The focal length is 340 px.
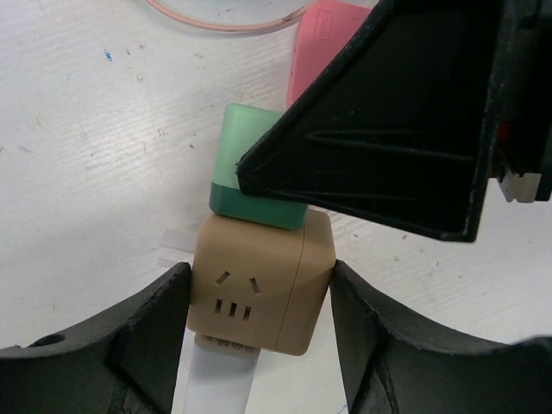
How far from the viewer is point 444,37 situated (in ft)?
0.249

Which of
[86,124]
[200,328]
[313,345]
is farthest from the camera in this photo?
[313,345]

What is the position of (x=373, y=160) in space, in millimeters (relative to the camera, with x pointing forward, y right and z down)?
(99, 27, -14)

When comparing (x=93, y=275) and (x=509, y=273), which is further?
(x=509, y=273)

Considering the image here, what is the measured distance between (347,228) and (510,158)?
0.122m

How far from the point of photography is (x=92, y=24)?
17.4 cm

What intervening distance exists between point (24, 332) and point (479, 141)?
0.250 m

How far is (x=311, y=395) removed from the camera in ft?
0.758

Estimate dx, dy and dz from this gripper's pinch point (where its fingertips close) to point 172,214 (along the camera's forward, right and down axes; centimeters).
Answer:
(4.9, -5.6, -2.2)

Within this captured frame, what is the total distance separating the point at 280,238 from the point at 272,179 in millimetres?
27

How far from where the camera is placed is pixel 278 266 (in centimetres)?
13.2

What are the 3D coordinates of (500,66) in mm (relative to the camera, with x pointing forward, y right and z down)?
(70, 46, -30)

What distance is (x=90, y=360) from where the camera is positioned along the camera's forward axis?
0.065 meters

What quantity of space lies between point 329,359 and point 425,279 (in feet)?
0.277

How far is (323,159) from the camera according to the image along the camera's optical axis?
0.107 m

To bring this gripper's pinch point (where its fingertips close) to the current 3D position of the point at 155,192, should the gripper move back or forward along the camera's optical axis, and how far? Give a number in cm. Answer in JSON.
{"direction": "forward", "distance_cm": 4.6}

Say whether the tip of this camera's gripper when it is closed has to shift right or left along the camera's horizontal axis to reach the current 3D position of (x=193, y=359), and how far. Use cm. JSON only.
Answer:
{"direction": "left", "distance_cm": 3.2}

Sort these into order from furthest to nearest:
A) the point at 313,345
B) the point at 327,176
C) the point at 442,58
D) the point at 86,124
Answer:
the point at 313,345 → the point at 86,124 → the point at 327,176 → the point at 442,58

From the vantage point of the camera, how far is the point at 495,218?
225mm

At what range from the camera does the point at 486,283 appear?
23.3cm

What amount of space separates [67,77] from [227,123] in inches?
4.41

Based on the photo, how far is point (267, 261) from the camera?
0.132m

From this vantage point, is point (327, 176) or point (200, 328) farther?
point (200, 328)

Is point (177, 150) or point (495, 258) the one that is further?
point (495, 258)

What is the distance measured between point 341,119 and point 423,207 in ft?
0.115

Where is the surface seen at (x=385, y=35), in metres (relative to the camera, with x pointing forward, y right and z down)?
(0.082, 0.026, -0.043)

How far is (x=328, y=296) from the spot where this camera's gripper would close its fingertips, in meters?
0.087
